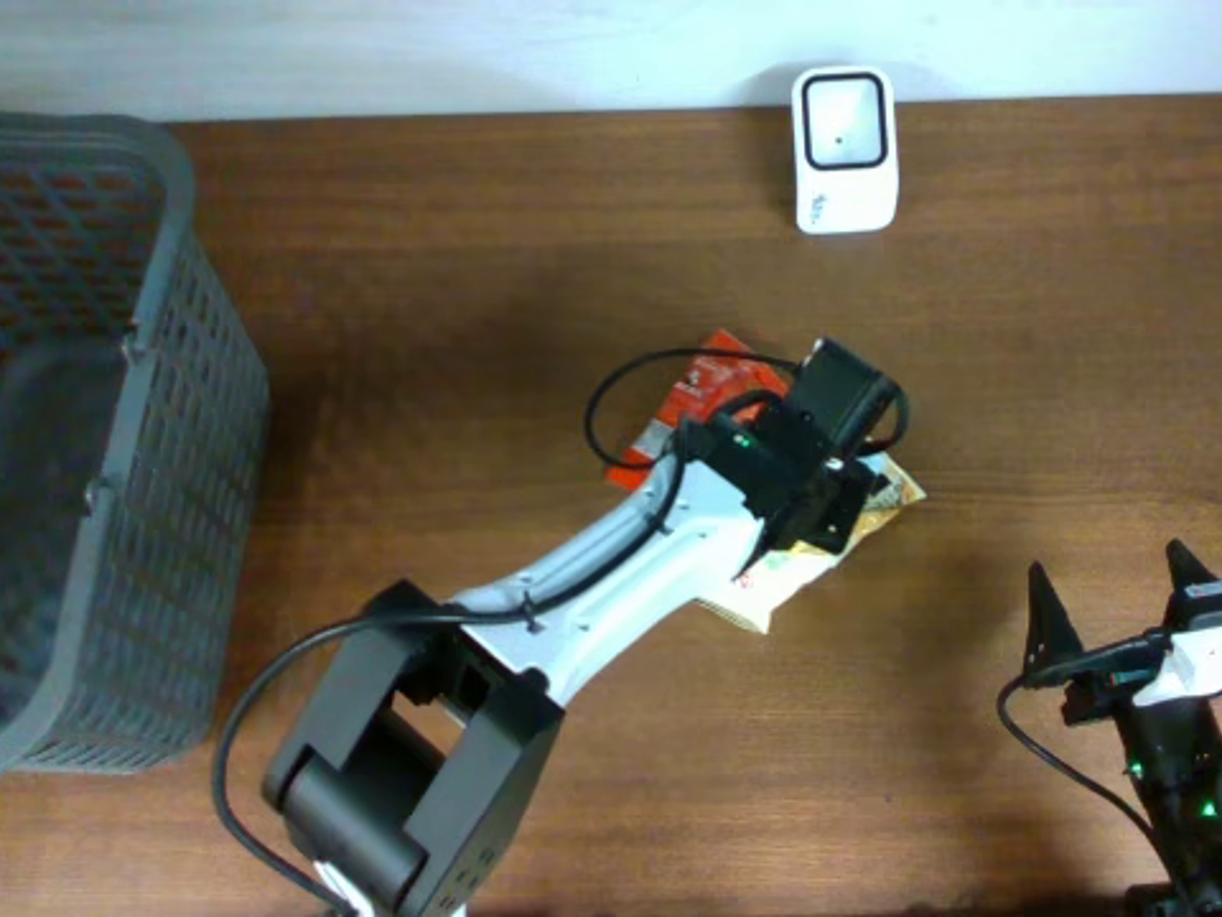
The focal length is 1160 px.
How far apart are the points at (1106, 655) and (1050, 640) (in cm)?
3.4
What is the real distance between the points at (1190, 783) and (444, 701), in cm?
41.3
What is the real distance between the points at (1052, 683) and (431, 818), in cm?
41.6
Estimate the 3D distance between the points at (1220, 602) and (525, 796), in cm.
46.7
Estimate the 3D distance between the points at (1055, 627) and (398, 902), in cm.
42.0
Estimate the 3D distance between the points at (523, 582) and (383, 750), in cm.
8.9
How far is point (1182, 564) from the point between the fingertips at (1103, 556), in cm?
5.1
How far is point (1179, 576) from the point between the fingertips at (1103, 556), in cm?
5.3
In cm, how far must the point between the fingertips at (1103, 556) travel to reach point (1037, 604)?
5.8
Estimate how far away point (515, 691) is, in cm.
45.6
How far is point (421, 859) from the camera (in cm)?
46.2
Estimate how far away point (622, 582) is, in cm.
52.6
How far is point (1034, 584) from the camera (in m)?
0.758
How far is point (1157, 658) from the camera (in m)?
0.700
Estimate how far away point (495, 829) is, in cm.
46.8
